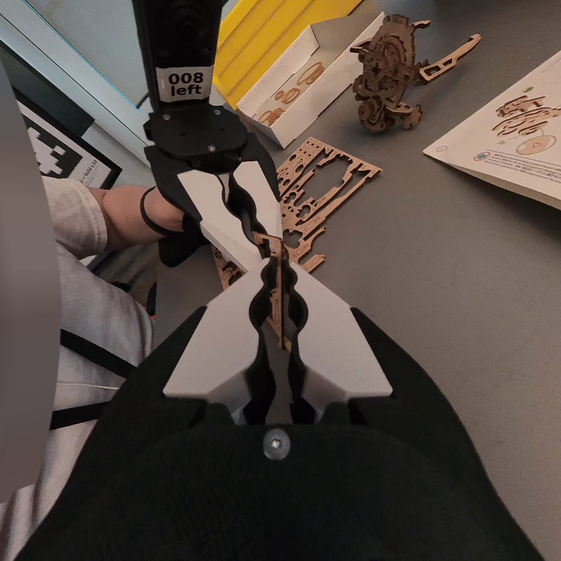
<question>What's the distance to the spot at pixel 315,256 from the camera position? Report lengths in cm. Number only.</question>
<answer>19.7</answer>
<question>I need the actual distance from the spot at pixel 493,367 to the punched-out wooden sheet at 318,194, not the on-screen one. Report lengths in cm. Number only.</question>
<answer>18.8</answer>
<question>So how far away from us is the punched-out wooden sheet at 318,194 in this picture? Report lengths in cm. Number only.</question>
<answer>23.5</answer>
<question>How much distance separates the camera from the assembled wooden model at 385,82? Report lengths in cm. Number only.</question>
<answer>18.7</answer>
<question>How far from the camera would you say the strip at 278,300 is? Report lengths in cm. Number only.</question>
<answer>15.5</answer>
